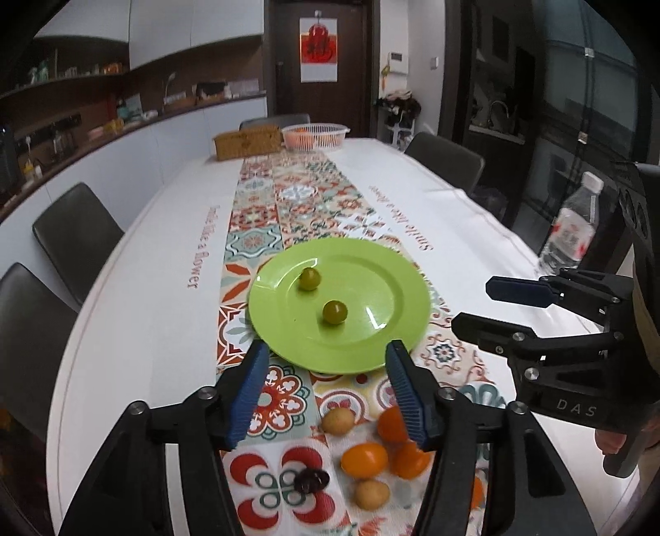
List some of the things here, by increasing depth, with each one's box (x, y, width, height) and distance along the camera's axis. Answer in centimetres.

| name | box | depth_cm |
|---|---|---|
| dark purple fruit | [293, 468, 37, 27] | 14.8 |
| orange tomato | [391, 442, 40, 38] | 15.4 |
| orange tomato | [341, 443, 47, 36] | 15.7 |
| orange tomato | [377, 406, 32, 37] | 17.3 |
| small brown potato | [321, 407, 34, 29] | 18.7 |
| green round fruit | [323, 300, 25, 25] | 27.0 |
| green plate | [248, 238, 182, 136] | 31.0 |
| green round fruit | [299, 267, 22, 24] | 31.3 |
| dark gray chair | [405, 132, 80, 62] | 60.3 |
| brown wicker basket | [214, 125, 68, 36] | 81.7 |
| white plastic basket | [281, 123, 69, 28] | 82.3 |
| dark gray chair | [239, 113, 72, 17] | 104.3 |

